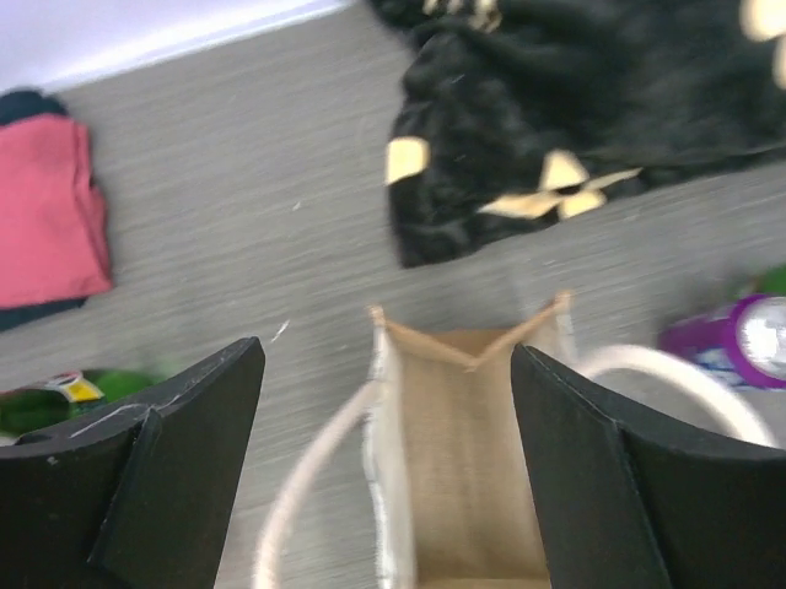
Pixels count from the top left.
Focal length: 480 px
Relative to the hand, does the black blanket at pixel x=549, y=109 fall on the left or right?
Right.
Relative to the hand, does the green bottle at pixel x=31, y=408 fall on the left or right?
Left.
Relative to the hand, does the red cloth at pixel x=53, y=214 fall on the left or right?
Left.
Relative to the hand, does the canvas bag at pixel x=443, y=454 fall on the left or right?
Right.
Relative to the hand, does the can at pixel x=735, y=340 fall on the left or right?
Right.
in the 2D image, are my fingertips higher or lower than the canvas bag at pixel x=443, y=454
Higher.
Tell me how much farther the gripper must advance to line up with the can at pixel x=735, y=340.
About 9.3 cm.
